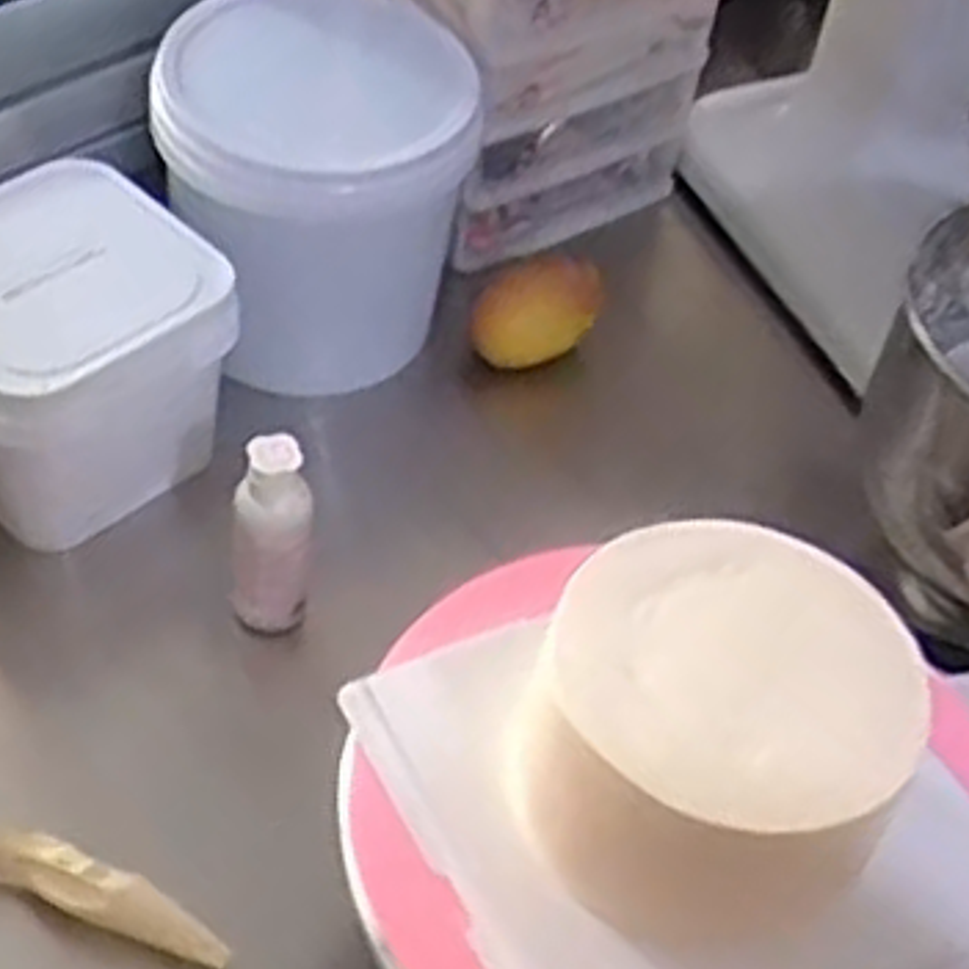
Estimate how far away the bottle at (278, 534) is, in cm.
87.7
